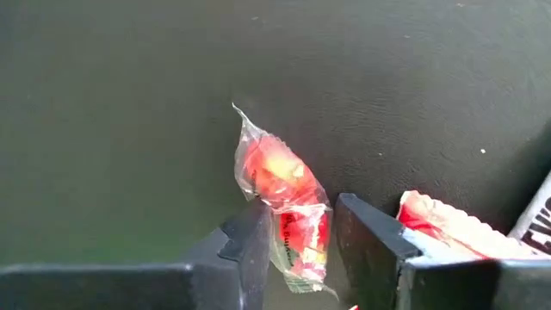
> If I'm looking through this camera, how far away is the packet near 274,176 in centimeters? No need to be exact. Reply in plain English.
The packet near 274,176 is at a depth of 9 cm.
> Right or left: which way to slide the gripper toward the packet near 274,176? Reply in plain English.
To grasp the packet near 274,176, the jaws have to slide left.
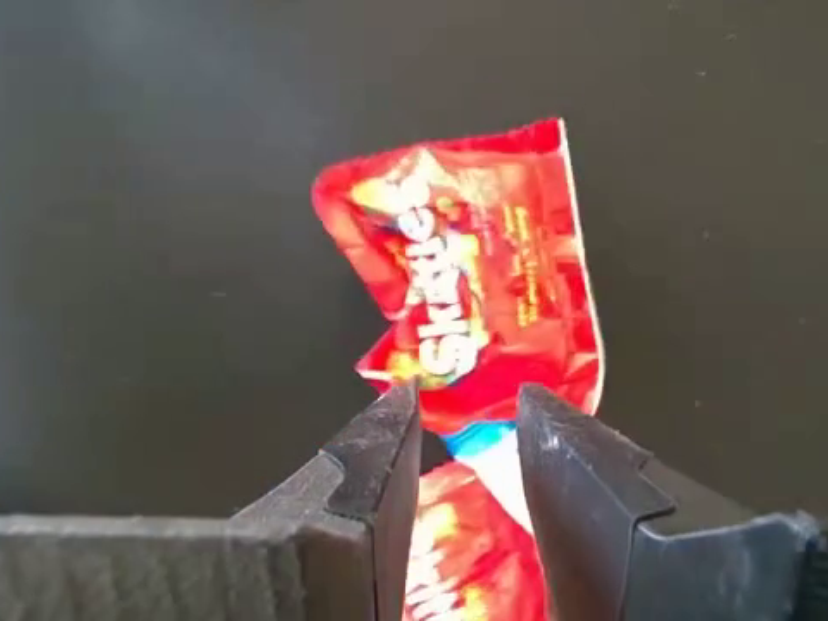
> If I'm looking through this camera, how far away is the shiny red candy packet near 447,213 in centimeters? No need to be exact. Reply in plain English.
The shiny red candy packet near 447,213 is at a depth of 15 cm.
